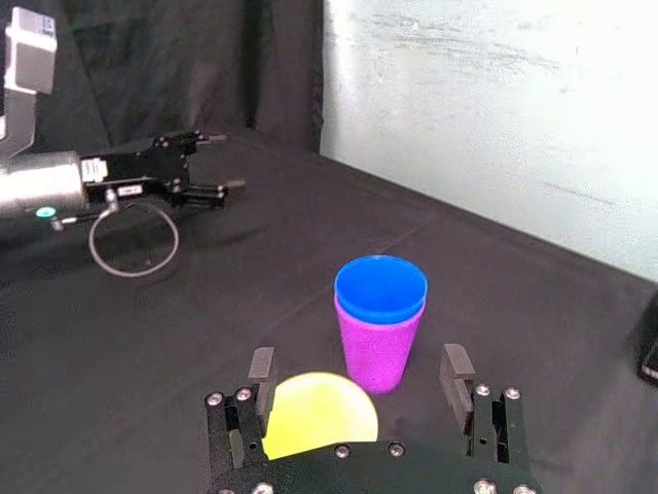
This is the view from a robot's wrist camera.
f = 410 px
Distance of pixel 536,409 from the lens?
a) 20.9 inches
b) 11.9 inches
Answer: b
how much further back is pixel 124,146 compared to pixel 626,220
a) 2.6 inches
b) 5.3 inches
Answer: b
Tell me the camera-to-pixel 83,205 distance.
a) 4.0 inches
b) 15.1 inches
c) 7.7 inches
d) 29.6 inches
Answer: b
